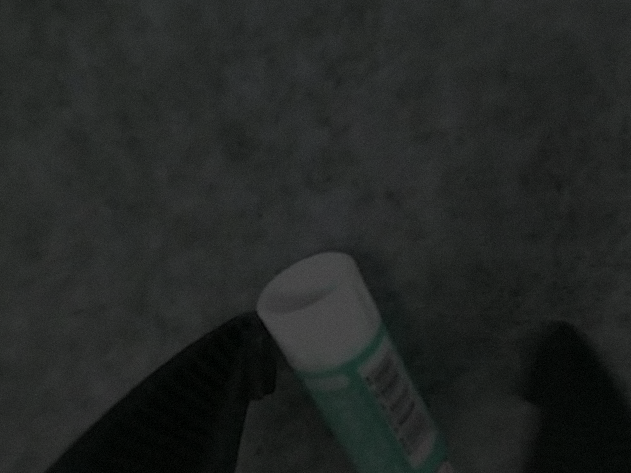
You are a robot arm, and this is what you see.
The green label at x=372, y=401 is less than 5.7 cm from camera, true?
No
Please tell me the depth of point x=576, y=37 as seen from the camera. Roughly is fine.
11 cm
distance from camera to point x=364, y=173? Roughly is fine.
11 cm
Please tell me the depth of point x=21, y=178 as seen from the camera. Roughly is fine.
10 cm
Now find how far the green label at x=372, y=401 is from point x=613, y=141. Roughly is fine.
7 cm
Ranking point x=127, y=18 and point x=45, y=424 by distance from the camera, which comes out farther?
Point x=45, y=424
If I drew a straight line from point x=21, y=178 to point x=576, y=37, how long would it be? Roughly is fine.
10 cm
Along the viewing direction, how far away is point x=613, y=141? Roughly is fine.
11 cm
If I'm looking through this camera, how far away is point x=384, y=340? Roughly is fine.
11 cm
